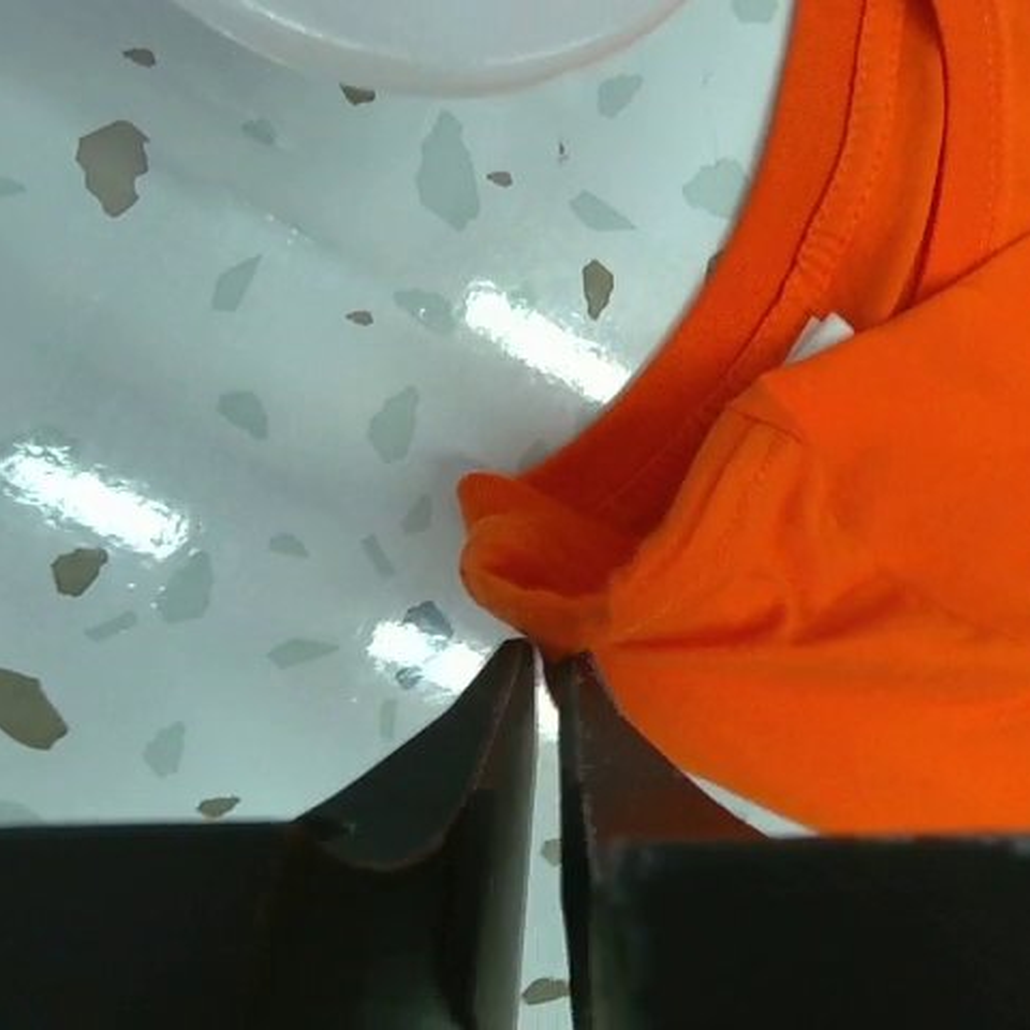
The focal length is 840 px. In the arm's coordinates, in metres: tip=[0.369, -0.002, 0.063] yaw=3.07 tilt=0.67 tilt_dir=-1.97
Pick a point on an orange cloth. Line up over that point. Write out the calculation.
Orange cloth: at (925, 578)
Going straight down, the gripper lands at: (510, 596)
Offset right in the image ≈ 0.114 m
Offset up in the image ≈ -0.007 m, after correcting for the viewing angle (in raw pixels, the point is above the landing spot)
Image right, in the arm's axes = (cos(yaw), sin(yaw)) = (cos(3.07), sin(3.07)) = (-0.997, 0.072)
Image up, in the arm's axes = (-sin(yaw), cos(yaw)) = (-0.072, -0.997)
Move = offset right * image right + offset up * image up = 0.114 * (-0.997, 0.072) + (-0.007) * (-0.072, -0.997) = (-0.113, 0.015) m
Goal = tip + move = (0.369, -0.002) + (-0.113, 0.015) = (0.256, 0.013) m
Length of the move = sqrt((-0.113)^2 + 0.015^2) = 0.114 m
Lined up before moving (within 0.02 m)? 0.114 >= 0.02, so no
